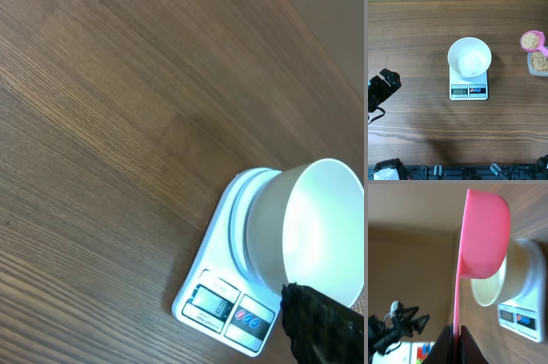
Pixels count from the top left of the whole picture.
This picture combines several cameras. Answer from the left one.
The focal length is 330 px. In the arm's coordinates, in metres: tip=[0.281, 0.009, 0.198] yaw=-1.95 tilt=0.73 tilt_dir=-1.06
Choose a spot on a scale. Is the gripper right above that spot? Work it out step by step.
Scale: pixel (228, 302)
Spot straight below the gripper: (13, 239)
Offset right in the picture ≈ 0.235 m
Offset up in the picture ≈ -0.077 m
Picture right, in the arm's axes = (cos(yaw), sin(yaw)) = (cos(-1.95), sin(-1.95)) = (-0.370, -0.929)
Picture up, in the arm's axes = (-sin(yaw), cos(yaw)) = (0.929, -0.370)
Move = offset right × picture right + offset up × picture up = 0.235 × (-0.370, -0.929) + (-0.077) × (0.929, -0.370) = (-0.158, -0.190) m
Target = tip + move = (0.281, 0.009) + (-0.158, -0.190) = (0.123, -0.181) m
Length of the move = √((-0.158)² + (-0.190)²) = 0.247 m
Lined up (within 0.02 m)? 0.247 ≥ 0.02, so no
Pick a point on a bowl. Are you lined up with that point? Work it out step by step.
Bowl: pixel (320, 233)
Spot straight below the gripper: (13, 239)
Offset right in the picture ≈ 0.363 m
Offset up in the picture ≈ 0.002 m
Picture right, in the arm's axes = (cos(yaw), sin(yaw)) = (cos(-1.95), sin(-1.95)) = (-0.370, -0.929)
Picture up, in the arm's axes = (-sin(yaw), cos(yaw)) = (0.929, -0.370)
Move = offset right × picture right + offset up × picture up = 0.363 × (-0.370, -0.929) + 0.002 × (0.929, -0.370) = (-0.132, -0.338) m
Target = tip + move = (0.281, 0.009) + (-0.132, -0.338) = (0.149, -0.329) m
Length of the move = √((-0.132)² + (-0.338)²) = 0.363 m
Lined up (within 0.02 m)? 0.363 ≥ 0.02, so no
